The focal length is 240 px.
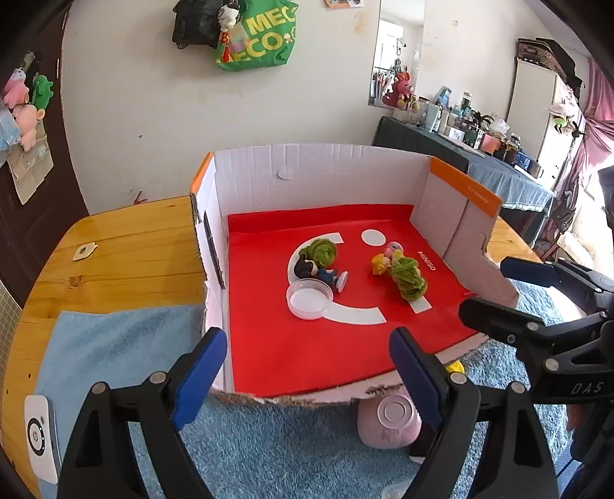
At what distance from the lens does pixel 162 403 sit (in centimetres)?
5.5

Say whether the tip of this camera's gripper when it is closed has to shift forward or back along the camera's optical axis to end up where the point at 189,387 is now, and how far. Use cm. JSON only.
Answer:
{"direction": "back", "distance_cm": 6.2}

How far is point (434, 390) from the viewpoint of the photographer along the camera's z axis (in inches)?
2.49

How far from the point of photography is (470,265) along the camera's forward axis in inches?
9.05

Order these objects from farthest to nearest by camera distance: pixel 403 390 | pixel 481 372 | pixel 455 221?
1. pixel 455 221
2. pixel 481 372
3. pixel 403 390

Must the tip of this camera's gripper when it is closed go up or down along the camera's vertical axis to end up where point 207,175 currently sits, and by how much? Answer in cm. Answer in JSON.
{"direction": "up", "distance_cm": 11.1}

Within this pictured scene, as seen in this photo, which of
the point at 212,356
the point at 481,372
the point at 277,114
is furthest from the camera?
the point at 277,114

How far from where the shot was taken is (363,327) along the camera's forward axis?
0.195 metres

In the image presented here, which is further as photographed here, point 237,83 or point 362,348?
point 237,83

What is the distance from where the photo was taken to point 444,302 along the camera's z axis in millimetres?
215

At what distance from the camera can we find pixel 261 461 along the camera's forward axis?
0.379ft

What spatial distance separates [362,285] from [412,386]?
0.514ft

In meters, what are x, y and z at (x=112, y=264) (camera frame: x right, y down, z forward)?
(-0.266, -0.003, 0.238)

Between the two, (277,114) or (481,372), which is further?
(277,114)

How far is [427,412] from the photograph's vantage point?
0.063 metres

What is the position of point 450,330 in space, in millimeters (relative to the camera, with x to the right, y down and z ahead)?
(134, 60, 187)

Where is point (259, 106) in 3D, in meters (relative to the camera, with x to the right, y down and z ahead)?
(-0.236, -0.788, 0.943)

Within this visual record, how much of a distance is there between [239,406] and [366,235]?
0.793ft

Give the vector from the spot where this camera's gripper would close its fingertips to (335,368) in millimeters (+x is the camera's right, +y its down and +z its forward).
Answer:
(21, 41, 34)

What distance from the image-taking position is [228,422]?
0.438 ft

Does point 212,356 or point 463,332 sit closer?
point 212,356

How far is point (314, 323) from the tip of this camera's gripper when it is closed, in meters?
0.068

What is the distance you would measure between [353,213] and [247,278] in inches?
6.38

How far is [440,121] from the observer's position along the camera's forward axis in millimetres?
911

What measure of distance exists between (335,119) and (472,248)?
45.12 inches

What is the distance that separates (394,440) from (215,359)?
12.1 centimetres

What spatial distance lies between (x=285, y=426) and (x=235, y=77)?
1.248m
